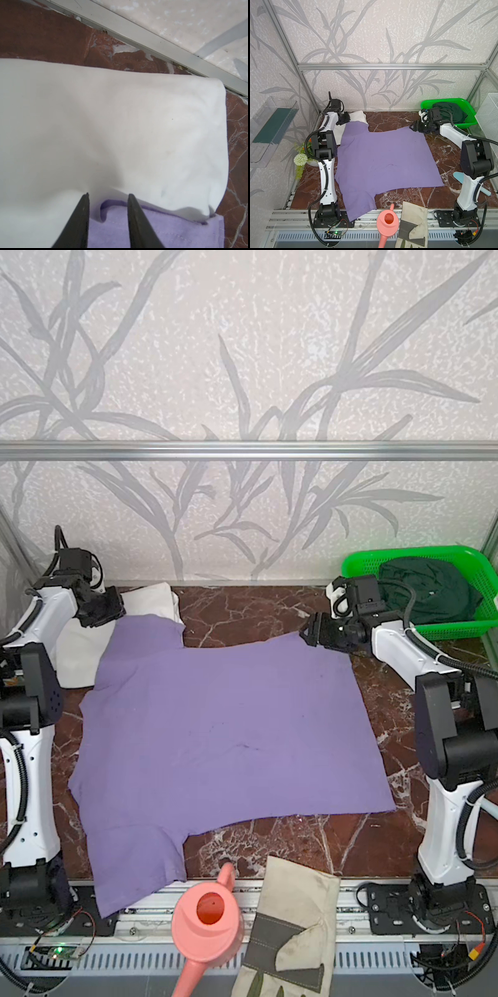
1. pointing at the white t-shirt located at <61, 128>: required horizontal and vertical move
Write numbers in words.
Three centimetres to the left and four centimetres up.
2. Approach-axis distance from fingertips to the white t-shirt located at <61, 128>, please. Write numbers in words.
Three centimetres.
